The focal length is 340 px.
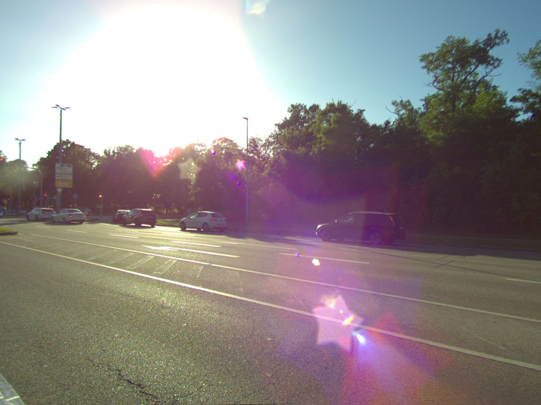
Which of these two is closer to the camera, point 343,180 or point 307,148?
point 343,180

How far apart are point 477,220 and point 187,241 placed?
17.4m

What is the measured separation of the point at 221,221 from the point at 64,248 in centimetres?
1285

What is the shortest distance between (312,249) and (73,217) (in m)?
27.9

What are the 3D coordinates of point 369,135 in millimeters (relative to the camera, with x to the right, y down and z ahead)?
(8511, -5652, 29710)

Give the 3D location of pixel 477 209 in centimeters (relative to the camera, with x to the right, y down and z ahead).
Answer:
(1251, 38, 2114)

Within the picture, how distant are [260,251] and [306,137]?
3111cm

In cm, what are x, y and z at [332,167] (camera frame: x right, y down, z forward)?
(658, -358, 3621)

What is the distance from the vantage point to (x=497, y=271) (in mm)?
7758

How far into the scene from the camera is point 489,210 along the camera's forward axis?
2073cm

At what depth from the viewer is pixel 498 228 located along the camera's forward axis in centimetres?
2053

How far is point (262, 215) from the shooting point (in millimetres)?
32456

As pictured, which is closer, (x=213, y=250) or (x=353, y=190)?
(x=213, y=250)

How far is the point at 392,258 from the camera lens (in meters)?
10.0

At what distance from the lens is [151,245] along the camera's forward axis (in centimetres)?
1243

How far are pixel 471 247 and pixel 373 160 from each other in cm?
1884

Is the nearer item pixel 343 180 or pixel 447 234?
pixel 447 234

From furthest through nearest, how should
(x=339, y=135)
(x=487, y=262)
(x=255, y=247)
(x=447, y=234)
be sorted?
(x=339, y=135) → (x=447, y=234) → (x=255, y=247) → (x=487, y=262)

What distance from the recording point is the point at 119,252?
10.4m

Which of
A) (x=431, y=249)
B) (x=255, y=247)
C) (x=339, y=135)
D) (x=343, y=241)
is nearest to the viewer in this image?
(x=255, y=247)

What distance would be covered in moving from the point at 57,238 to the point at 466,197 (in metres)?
23.5

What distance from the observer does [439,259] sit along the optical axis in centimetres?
998

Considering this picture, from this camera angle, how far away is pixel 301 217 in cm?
2980
